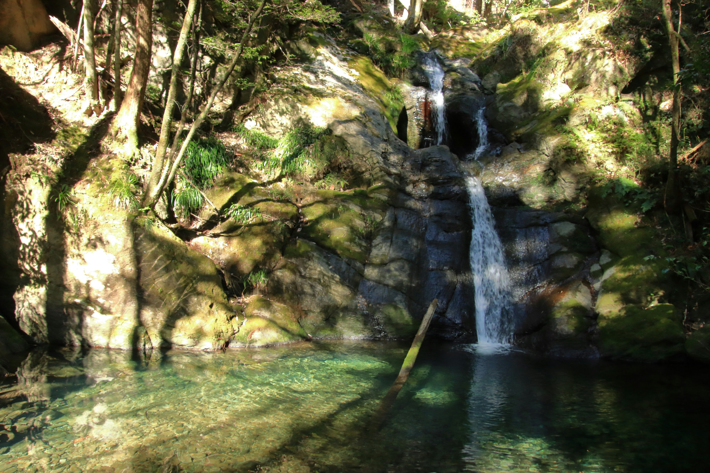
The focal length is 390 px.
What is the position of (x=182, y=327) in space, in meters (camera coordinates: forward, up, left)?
(6.82, -1.60, 3.04)

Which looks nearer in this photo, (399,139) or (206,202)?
(206,202)

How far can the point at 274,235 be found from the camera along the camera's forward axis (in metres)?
8.50

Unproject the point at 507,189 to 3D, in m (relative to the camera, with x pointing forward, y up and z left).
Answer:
(10.37, 1.25, -4.08)

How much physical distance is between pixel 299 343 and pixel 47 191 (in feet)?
16.7

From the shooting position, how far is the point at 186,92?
31.2ft

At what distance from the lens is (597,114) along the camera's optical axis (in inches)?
414

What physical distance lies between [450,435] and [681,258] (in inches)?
246

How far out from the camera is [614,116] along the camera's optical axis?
1040cm

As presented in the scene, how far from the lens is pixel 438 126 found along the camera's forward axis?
13578 millimetres

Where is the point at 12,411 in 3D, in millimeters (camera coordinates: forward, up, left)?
(4121, -1862, 3638)

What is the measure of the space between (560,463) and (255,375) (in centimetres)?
397

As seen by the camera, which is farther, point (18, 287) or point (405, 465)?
point (18, 287)

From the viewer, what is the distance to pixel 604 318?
744 cm

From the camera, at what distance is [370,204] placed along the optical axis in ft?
31.1

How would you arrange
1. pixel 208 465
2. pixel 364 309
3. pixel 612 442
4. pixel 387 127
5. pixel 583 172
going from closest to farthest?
pixel 208 465
pixel 612 442
pixel 364 309
pixel 583 172
pixel 387 127

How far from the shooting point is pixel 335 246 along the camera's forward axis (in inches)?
344

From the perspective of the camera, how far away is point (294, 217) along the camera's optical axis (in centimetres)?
896

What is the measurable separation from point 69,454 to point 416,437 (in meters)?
3.26

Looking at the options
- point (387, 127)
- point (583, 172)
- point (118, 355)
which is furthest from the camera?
point (387, 127)

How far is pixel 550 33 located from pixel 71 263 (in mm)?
15478

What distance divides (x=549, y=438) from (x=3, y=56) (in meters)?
11.2
